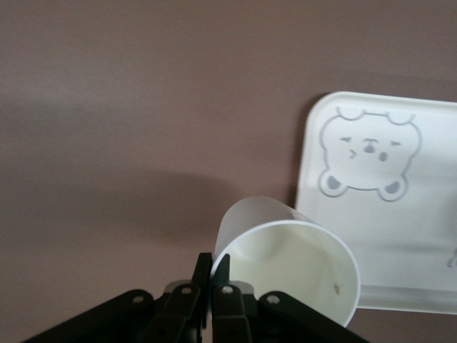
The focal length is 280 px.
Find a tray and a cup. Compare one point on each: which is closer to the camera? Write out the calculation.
Tray: at (378, 180), depth ≈ 28.0 cm
Cup: at (280, 250), depth ≈ 22.2 cm
Comparison: 22.2 < 28.0
Answer: cup
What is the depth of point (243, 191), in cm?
28.1
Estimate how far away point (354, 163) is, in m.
0.28
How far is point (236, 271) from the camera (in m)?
0.21
